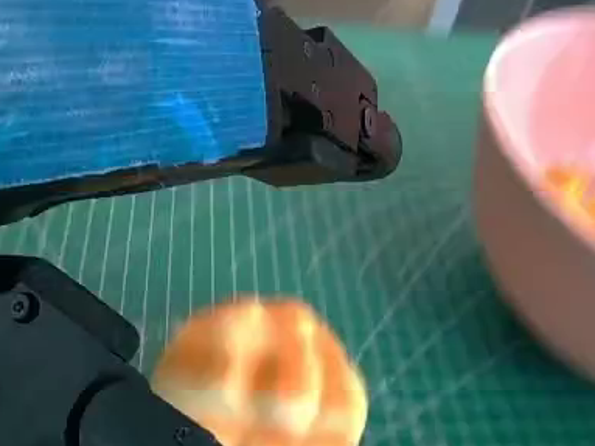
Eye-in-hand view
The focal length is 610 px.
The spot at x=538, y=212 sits 199 mm from the camera.
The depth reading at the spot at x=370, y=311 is 271 mm.
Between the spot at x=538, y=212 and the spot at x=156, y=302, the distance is 154 mm.
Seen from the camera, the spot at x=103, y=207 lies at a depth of 290 mm.
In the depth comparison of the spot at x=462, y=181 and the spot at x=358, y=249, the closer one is the spot at x=358, y=249.
